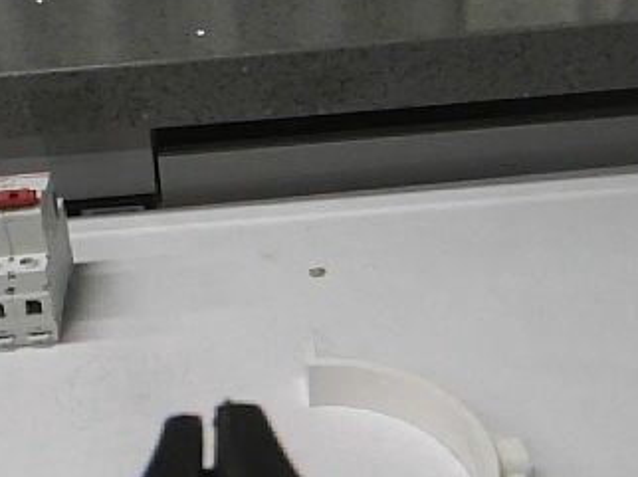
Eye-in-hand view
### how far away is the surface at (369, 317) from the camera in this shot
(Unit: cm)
47.5 centimetres from the camera.

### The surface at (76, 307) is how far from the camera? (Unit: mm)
The surface at (76, 307) sits about 489 millimetres away.

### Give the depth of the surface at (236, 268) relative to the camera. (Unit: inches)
Around 20.4 inches.

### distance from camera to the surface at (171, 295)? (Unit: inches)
Depth: 19.5 inches.

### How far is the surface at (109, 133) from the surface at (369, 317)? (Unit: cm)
That's roughly 19.3 centimetres.

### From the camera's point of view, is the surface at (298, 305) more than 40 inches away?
No.

